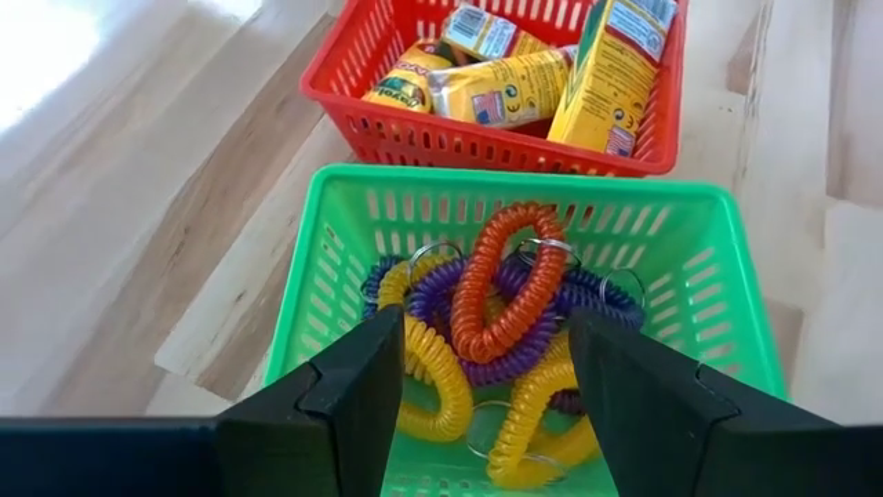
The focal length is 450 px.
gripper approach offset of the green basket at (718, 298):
4.4 centimeters
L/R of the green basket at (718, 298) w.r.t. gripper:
right
